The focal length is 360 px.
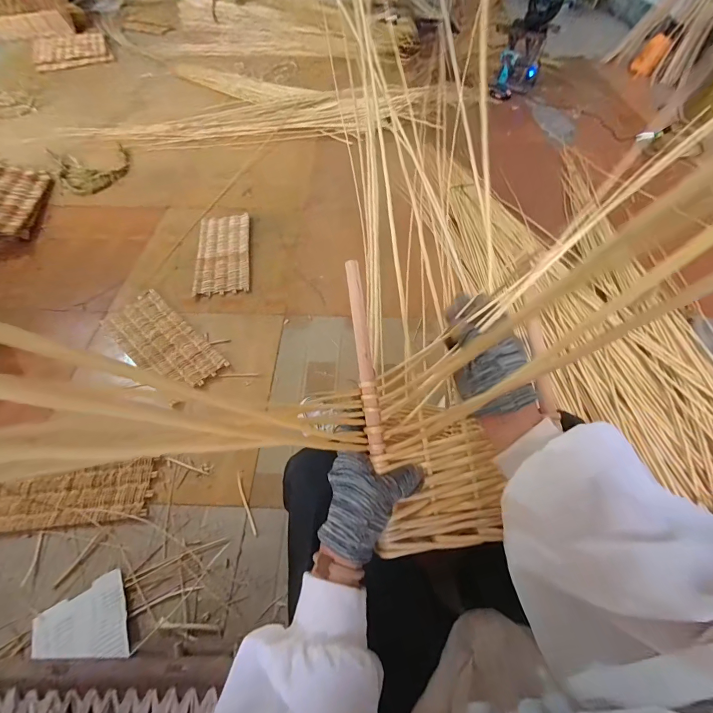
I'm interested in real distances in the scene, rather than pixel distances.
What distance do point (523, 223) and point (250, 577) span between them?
150.4cm

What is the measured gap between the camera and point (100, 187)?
1716 millimetres

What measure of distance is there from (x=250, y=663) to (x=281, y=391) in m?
0.763

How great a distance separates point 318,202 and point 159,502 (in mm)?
1368

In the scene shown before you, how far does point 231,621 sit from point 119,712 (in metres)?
0.319

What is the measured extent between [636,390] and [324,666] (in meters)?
1.037

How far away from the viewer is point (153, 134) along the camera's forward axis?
2.017 m

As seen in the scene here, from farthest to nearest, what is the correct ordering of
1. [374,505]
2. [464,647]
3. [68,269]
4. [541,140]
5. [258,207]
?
[541,140] → [258,207] → [68,269] → [464,647] → [374,505]

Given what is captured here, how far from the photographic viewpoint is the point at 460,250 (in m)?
1.395

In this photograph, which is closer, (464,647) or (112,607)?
(464,647)

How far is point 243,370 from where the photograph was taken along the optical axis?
3.538 feet

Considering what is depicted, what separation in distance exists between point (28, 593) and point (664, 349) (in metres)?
1.662

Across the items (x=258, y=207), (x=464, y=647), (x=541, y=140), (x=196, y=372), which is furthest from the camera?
(x=541, y=140)

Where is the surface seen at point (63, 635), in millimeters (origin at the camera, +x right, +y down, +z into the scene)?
(-603, 574, 737)

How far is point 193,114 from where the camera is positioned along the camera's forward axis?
216.2 cm

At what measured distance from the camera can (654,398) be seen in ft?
3.064

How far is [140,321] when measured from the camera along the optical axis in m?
1.201

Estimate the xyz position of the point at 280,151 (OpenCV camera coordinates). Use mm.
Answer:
(-381, -1034, 1807)

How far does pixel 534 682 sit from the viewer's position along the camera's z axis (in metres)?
0.365

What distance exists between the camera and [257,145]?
6.157ft

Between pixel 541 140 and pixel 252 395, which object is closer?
pixel 252 395

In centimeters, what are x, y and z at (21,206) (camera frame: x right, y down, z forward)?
(-145.5, -65.3, 155.4)

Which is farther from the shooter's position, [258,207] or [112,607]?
[258,207]
